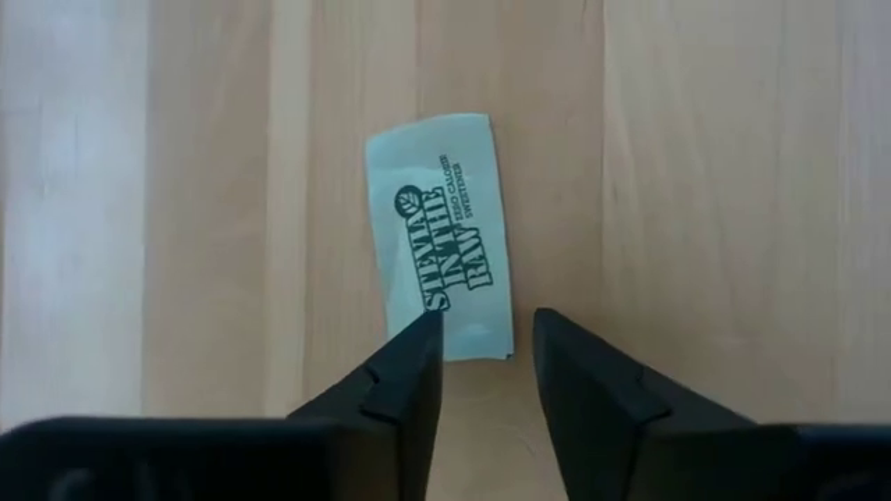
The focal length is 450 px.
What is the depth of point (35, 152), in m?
0.168
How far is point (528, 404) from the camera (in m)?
0.109
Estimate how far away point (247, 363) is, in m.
0.137
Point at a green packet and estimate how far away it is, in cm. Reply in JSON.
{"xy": [432, 164], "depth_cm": 11.6}
